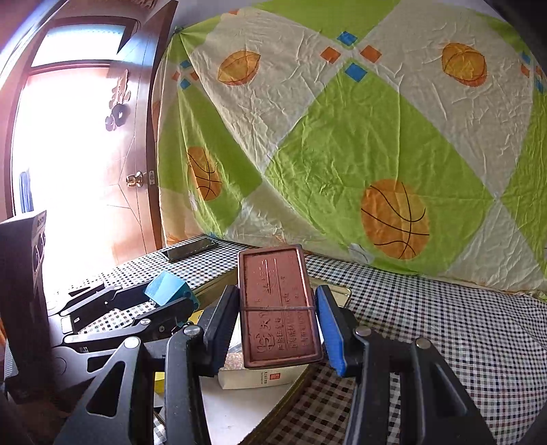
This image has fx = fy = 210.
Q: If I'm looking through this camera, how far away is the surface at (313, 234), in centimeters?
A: approximately 49.1 cm
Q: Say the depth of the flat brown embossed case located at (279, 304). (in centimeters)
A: approximately 11.0 cm
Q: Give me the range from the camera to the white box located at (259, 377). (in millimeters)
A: approximately 169 mm
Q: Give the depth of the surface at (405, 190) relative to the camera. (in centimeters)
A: approximately 34.0 cm
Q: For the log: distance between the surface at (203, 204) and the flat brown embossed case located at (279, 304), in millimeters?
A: approximately 551 mm
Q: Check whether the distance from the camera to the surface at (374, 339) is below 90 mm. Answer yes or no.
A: yes
